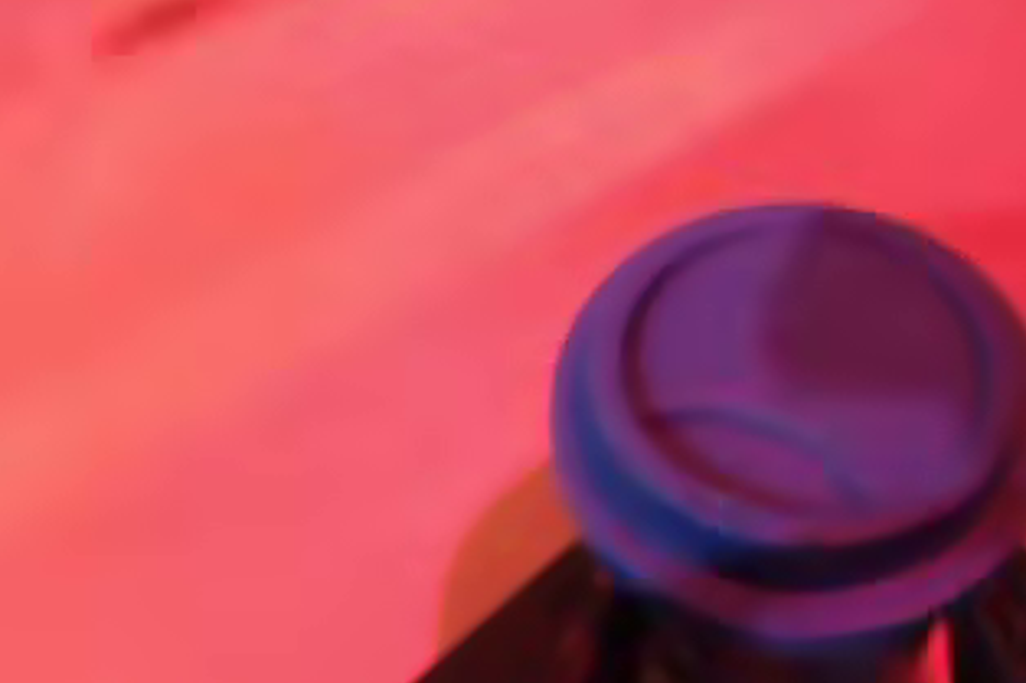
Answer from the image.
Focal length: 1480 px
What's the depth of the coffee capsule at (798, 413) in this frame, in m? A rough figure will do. The camera is 0.10 meters from the coffee capsule at (798, 413).
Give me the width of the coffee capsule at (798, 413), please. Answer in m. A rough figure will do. I'd put it at 0.03 meters.
